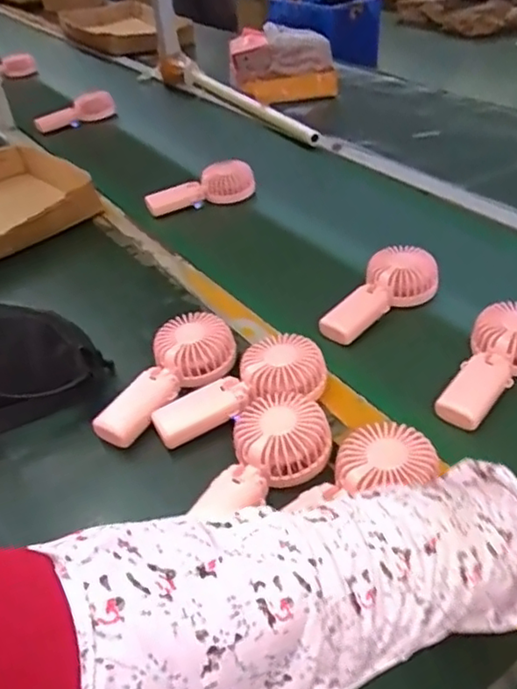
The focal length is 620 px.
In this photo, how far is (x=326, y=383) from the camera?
2.106ft

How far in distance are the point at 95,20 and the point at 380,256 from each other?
1.506m

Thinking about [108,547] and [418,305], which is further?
[418,305]

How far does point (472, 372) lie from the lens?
63.1cm

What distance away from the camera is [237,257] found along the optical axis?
1086mm

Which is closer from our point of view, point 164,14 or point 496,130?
point 496,130

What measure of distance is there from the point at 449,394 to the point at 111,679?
47.0 cm

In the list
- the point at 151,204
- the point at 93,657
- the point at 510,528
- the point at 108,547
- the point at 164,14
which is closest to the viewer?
the point at 93,657

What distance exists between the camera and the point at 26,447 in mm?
620

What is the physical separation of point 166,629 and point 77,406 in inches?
17.43

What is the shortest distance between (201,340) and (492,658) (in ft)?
1.307

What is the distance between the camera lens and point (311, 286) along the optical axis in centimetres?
112.0

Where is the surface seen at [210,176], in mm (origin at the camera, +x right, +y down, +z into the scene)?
(-76, -270, 1005)

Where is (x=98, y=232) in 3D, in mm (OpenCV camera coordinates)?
(-244, -171, 963)

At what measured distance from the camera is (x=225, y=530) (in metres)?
0.285

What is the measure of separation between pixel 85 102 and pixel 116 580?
1250 millimetres

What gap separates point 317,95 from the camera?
4.525 feet

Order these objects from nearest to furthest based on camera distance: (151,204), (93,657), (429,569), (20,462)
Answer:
(93,657) → (429,569) → (20,462) → (151,204)

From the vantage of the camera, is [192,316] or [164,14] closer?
[192,316]

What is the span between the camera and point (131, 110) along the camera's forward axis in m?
1.446

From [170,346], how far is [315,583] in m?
0.417

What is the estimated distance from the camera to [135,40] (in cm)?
162.9

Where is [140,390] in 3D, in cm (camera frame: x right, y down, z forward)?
(-11.9, 4.6, 63.4)
